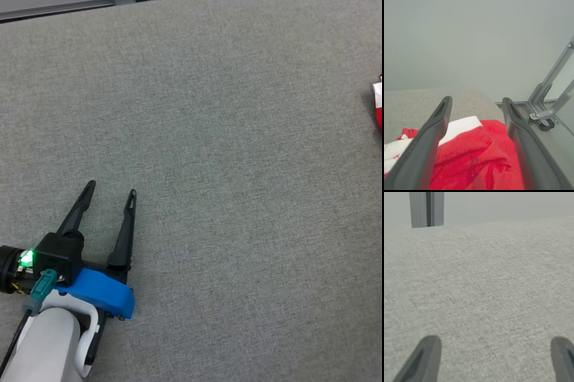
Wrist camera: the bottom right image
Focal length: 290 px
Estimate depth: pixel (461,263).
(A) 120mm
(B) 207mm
(B) 207mm
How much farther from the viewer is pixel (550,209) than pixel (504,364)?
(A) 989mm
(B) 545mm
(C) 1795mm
(B) 545mm
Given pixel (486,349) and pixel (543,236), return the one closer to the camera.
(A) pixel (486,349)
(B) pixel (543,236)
(A) pixel (486,349)
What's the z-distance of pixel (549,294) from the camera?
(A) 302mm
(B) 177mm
(B) 177mm
